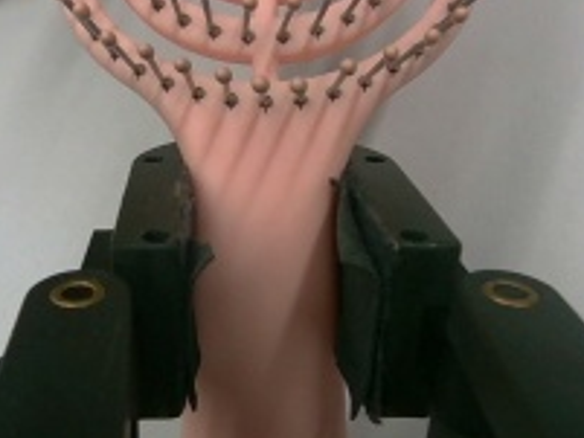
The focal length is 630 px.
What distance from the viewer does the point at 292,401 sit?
0.090 metres

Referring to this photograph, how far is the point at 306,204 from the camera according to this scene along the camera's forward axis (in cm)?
9.4

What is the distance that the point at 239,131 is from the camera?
0.313ft

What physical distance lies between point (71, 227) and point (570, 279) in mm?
111

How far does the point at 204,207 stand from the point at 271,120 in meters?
0.017

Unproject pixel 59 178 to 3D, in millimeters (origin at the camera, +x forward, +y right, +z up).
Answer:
(156, -60, 10)

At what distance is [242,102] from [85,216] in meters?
0.073

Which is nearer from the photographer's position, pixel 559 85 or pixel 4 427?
pixel 4 427

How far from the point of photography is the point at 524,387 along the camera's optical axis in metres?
0.061

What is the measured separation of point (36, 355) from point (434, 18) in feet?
0.238

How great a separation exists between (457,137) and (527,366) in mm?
86

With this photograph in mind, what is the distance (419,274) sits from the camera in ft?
0.252

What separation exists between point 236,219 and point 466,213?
0.202 ft

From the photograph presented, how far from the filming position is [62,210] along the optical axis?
0.504 ft

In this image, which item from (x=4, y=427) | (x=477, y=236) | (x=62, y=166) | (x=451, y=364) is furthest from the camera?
(x=62, y=166)

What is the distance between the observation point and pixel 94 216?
0.496 ft

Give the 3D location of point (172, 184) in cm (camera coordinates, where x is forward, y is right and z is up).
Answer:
(9.2, -1.8, 0.5)

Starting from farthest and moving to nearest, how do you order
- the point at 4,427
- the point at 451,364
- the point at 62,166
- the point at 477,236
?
the point at 62,166
the point at 477,236
the point at 451,364
the point at 4,427

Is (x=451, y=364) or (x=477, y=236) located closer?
(x=451, y=364)

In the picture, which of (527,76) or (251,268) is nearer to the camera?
(251,268)

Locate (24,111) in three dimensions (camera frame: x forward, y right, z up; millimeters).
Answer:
(165, -73, 29)

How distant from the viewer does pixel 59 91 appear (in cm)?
16.5

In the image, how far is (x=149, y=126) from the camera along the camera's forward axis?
6.15 inches
